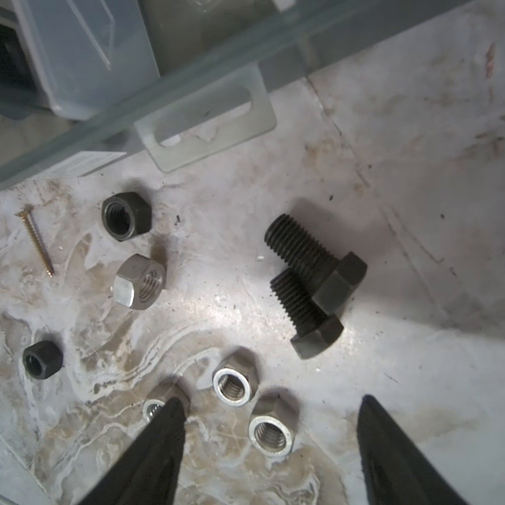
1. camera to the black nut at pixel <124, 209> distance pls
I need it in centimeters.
14.5 cm
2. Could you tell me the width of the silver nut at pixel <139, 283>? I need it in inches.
0.9 in
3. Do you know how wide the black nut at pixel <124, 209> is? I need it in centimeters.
2.5 cm
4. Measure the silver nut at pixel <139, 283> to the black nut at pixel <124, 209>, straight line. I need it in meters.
0.038 m
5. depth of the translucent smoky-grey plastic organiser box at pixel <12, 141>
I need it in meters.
0.120 m
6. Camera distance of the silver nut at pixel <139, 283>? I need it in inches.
5.2 in
